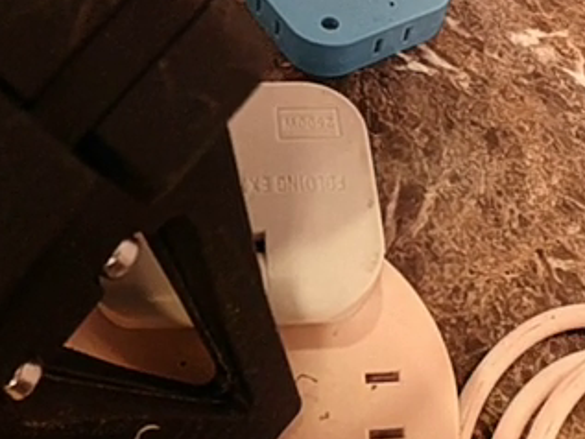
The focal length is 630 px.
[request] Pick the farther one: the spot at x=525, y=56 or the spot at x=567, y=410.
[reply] spot at x=525, y=56
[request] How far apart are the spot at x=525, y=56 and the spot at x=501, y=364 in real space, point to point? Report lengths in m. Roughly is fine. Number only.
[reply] 0.12
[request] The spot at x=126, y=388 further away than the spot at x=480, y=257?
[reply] No.
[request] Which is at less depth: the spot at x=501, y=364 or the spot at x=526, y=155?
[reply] spot at x=501, y=364
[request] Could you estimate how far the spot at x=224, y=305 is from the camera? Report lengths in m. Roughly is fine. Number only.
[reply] 0.10
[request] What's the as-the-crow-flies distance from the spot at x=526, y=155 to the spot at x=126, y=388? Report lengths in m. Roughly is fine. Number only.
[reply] 0.15
